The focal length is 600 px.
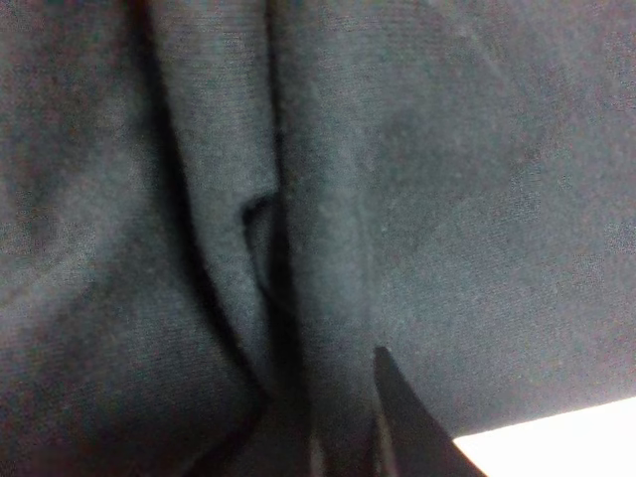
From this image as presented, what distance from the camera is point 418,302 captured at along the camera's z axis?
13.1 centimetres

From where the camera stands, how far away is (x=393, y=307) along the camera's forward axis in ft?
0.424
